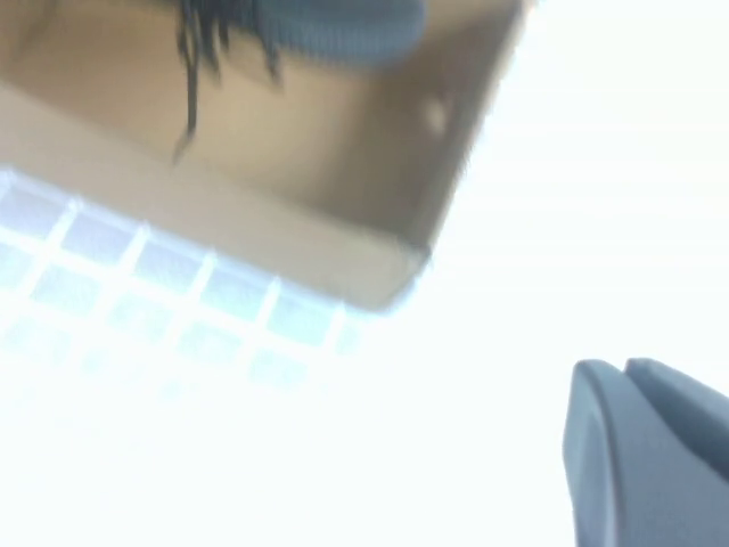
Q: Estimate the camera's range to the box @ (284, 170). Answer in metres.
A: 0.491
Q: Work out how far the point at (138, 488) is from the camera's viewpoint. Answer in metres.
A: 0.415
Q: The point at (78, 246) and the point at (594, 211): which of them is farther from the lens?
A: point at (594, 211)
